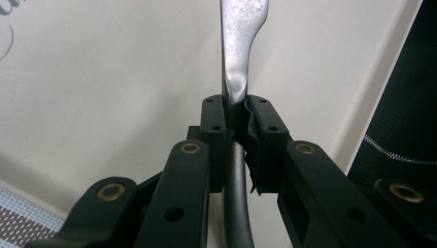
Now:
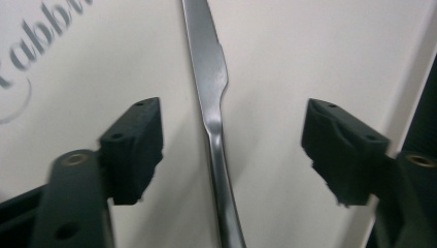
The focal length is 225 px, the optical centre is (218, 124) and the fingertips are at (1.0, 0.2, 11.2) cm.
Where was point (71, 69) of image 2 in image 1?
[57, 19]
